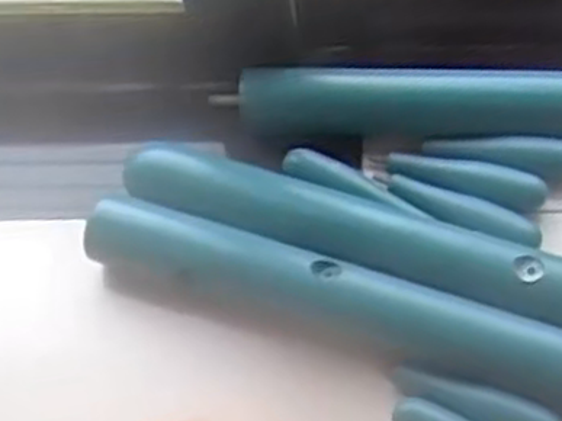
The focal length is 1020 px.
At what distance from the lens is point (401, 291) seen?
70.3 centimetres

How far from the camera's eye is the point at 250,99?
2.629 feet

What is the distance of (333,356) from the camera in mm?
728

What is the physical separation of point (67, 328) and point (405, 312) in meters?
0.269

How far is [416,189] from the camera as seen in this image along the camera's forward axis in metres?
0.790

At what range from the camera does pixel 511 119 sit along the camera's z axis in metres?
0.853

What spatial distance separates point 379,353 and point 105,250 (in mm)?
212

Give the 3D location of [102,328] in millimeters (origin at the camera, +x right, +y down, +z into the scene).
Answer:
(-135, 91, 796)

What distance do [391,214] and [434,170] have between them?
0.202 feet

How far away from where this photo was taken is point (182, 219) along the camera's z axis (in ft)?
2.435

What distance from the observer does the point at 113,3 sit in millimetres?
793

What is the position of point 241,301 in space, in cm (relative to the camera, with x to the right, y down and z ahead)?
(-2.8, 6.5, 73.6)

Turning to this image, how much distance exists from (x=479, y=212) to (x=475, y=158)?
46mm

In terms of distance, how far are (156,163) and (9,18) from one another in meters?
0.165

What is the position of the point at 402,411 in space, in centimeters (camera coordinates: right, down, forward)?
(8.4, 13.9, 69.5)

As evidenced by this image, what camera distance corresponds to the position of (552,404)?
676 millimetres

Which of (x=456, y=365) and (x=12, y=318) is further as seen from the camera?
(x=12, y=318)

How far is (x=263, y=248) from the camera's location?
73.5 centimetres

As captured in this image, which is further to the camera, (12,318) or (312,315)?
(12,318)

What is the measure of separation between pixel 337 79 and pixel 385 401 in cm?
27.5
